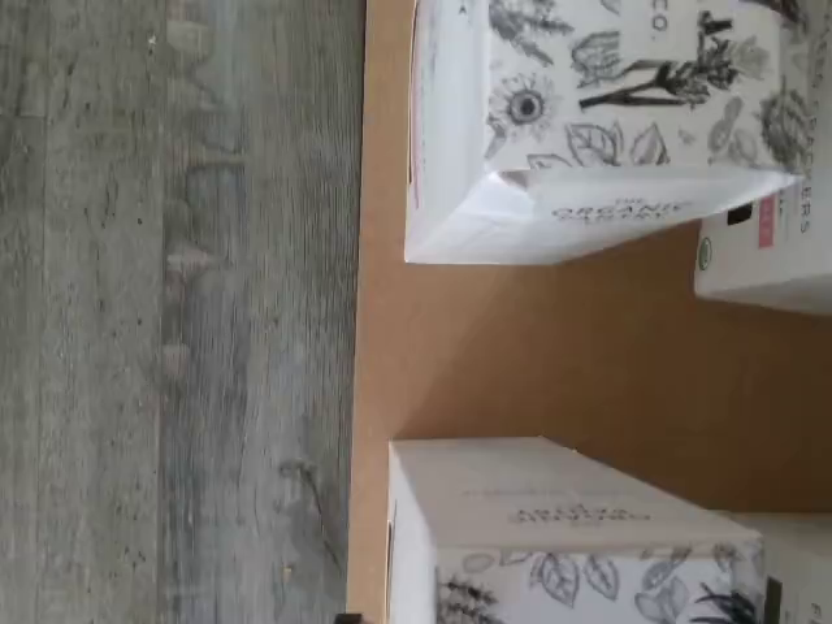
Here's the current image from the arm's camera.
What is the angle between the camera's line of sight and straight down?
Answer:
7°.
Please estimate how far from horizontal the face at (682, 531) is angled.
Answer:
87°.
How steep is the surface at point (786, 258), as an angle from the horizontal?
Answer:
88°.
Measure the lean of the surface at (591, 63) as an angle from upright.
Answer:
79°.
